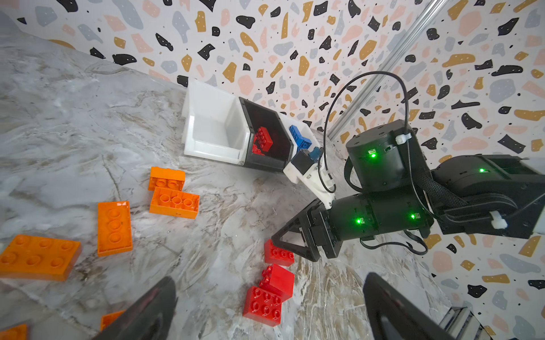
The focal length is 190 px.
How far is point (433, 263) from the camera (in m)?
0.633
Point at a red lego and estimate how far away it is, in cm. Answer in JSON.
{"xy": [264, 303], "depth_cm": 25.8}
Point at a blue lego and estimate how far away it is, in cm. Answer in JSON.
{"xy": [303, 143], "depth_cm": 56.0}
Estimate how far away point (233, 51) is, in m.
0.547
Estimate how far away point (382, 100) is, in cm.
78.2
